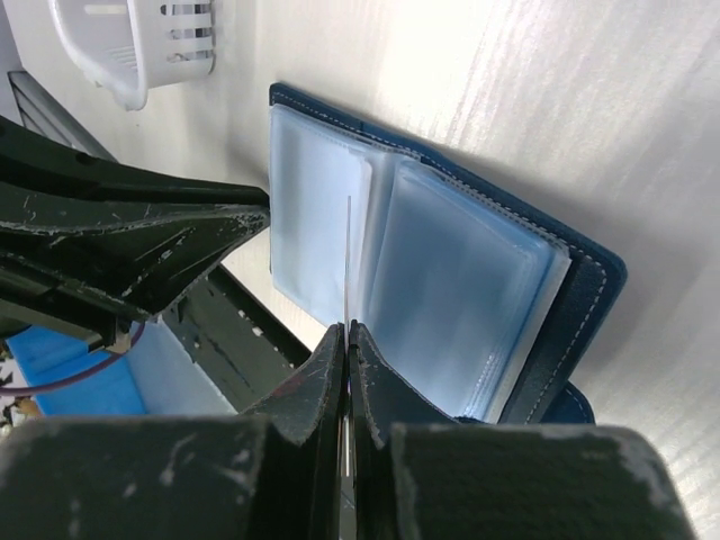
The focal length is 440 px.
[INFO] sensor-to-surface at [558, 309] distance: 13 centimeters
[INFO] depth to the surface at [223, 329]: 33 centimeters
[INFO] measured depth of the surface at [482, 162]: 14 centimeters
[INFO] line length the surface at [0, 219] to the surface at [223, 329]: 19 centimeters
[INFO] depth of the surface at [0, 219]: 16 centimeters
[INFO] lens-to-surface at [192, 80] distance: 24 centimeters
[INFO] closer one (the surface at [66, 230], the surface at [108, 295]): the surface at [66, 230]
